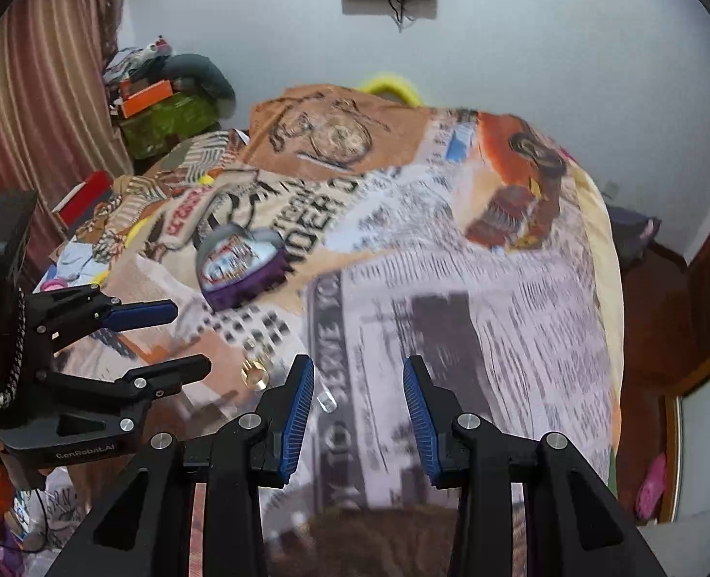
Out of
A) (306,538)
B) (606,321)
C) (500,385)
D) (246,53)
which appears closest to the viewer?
(306,538)

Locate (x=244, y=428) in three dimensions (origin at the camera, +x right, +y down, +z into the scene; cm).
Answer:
(-3.0, 3.8, 7.1)

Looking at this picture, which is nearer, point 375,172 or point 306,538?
point 306,538

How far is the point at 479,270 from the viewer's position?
0.276 meters

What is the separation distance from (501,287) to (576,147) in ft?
4.486

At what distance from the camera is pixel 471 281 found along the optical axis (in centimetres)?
26.5

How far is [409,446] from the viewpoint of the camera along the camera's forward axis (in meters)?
0.164

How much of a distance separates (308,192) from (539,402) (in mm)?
356

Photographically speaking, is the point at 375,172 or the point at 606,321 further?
the point at 375,172

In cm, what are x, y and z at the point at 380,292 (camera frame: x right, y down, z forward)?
(2.2, 0.3, 24.9)

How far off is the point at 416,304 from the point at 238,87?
1.739 m

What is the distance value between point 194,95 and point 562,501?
6.190 feet

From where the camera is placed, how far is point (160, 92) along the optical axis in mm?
1011

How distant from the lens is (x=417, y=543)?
12.5 cm

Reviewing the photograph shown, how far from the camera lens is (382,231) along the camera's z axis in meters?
0.329

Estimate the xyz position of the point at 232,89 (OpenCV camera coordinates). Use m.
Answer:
(-0.703, -1.140, 1.335)

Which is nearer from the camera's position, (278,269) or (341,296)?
(341,296)

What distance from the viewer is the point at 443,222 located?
1.083 feet

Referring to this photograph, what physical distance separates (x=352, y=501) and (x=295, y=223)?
0.301 m

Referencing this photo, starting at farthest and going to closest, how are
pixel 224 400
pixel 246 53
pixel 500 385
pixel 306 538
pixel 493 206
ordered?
1. pixel 246 53
2. pixel 493 206
3. pixel 500 385
4. pixel 224 400
5. pixel 306 538

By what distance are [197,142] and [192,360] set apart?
1.156m

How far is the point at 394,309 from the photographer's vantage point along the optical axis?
0.244 metres

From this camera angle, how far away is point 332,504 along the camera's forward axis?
12.9cm
